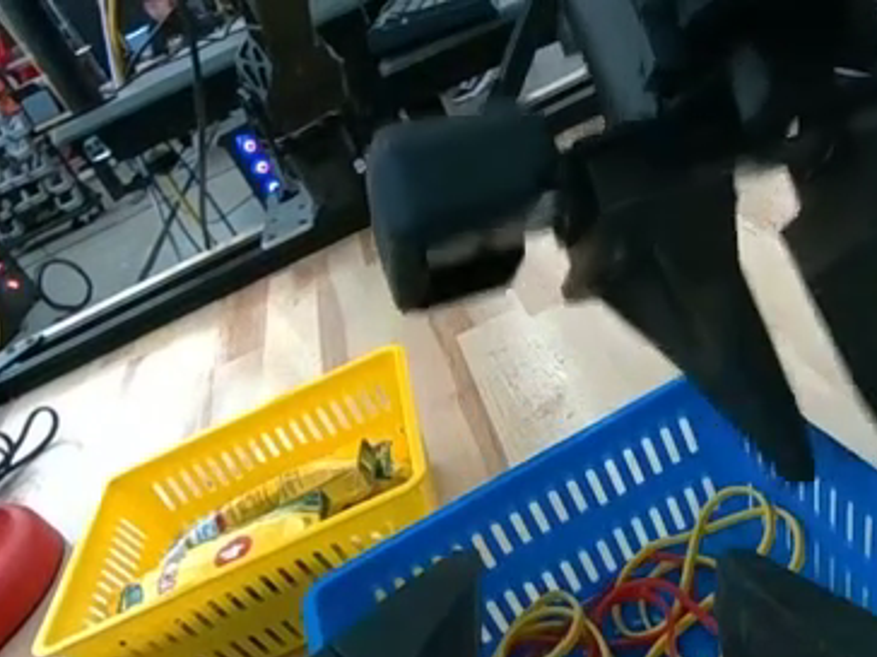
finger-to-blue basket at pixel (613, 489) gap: 15.0 centimetres
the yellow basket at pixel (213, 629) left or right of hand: left
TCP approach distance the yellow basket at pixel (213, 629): 14.9 centimetres
